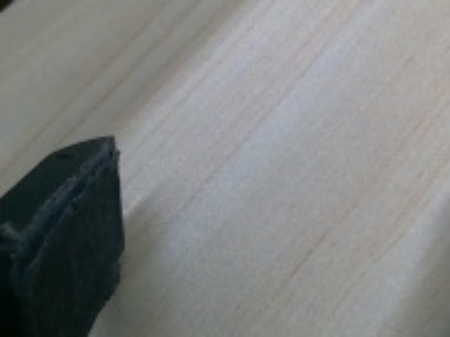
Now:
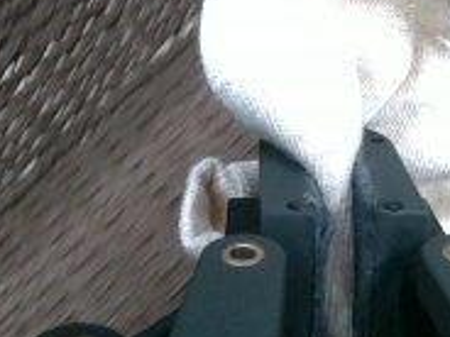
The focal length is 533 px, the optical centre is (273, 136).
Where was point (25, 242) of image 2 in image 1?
out of view
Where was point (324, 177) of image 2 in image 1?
moved
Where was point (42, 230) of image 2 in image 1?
out of view
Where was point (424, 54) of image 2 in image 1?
out of view
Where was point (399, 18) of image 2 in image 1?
out of view
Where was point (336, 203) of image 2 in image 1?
moved
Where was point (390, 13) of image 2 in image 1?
out of view
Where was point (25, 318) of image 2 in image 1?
out of view
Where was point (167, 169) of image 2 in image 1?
out of view
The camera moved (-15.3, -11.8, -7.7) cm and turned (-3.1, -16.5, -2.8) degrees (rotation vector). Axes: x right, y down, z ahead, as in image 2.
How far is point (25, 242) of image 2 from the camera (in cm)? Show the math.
In image 1: out of view, so can't triangulate
Depth ≈ 29.6 cm
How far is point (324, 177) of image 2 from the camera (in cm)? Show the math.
In image 1: it moved, so can't triangulate
Depth ≈ 9.3 cm
